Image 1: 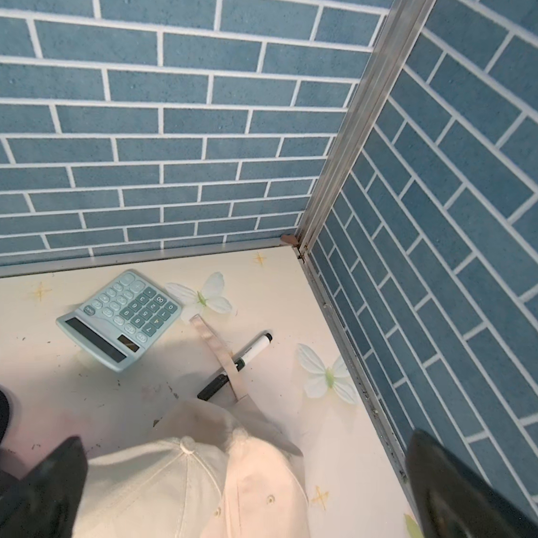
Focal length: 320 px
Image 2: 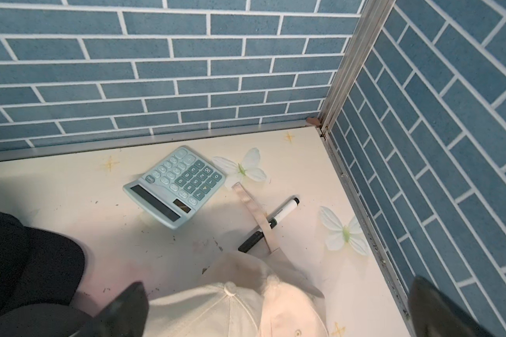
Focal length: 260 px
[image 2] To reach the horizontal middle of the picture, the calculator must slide right.
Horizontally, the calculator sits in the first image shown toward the left.
